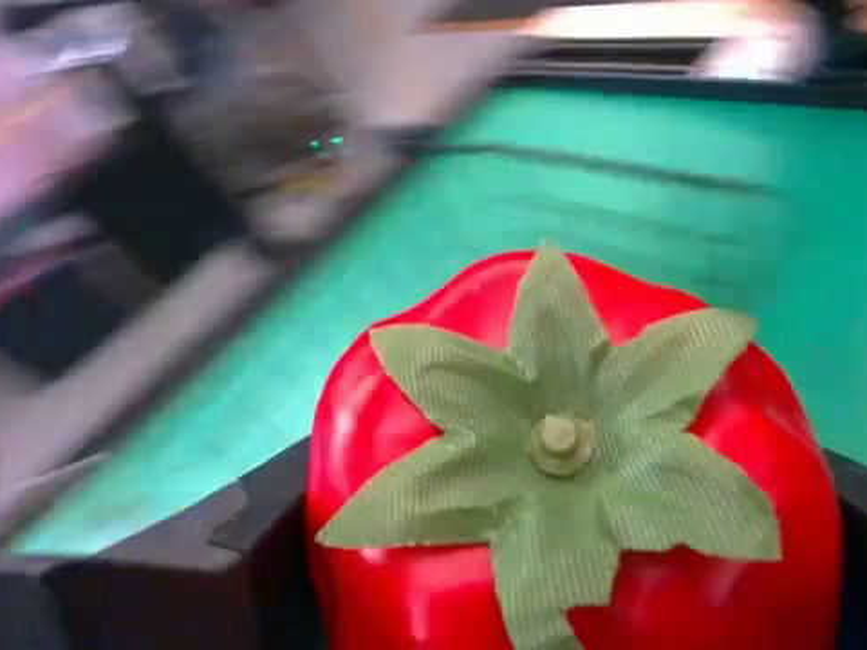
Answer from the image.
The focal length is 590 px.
**Distance, please: fingertips to the red tomato.
A. 101 mm
B. 52 mm**
B

**Under 80 mm from my fingertips to the green cloth calyx?
A. No
B. Yes**
B

